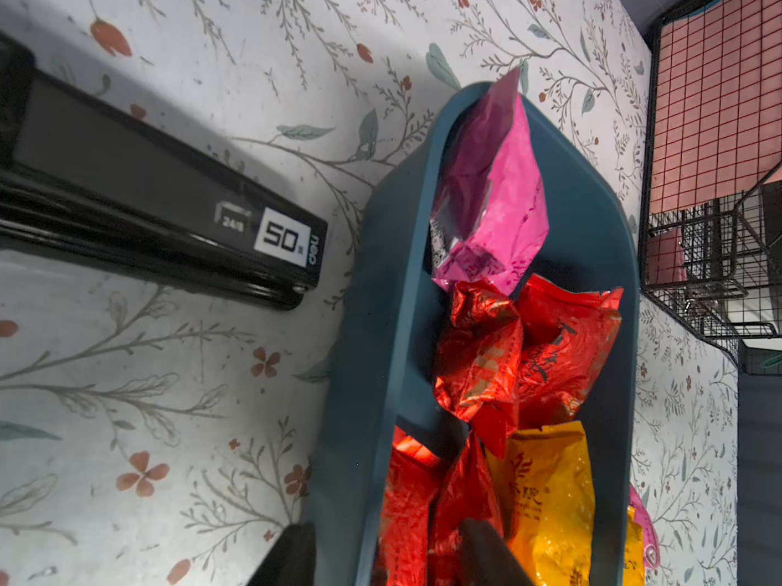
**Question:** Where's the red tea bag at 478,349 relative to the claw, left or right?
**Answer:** Right!

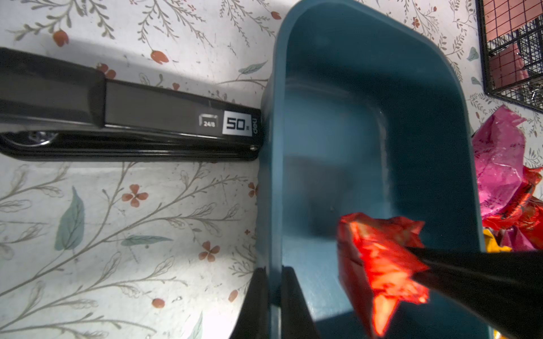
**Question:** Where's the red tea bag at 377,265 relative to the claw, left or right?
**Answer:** Right!

